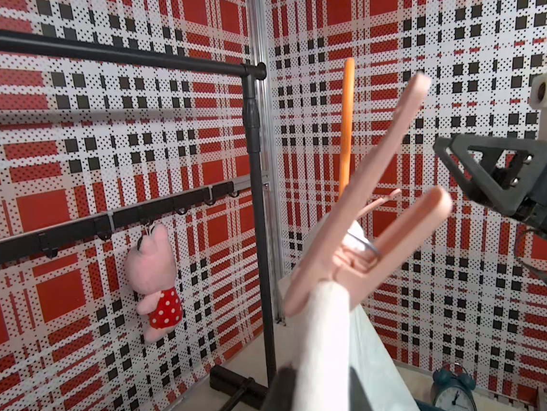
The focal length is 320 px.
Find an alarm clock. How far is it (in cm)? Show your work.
Location: (450, 391)
Endpoints: (431, 394), (472, 394)
Span in the image = 472 - 431 = 41 px
Actual span ≈ 8.1 cm
Distance = focal length * actual span / span in the image = 320 * 8.1 / 41 = 63.2 cm
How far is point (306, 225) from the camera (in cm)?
99.9
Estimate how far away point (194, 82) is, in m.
0.764
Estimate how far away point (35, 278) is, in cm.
54.0
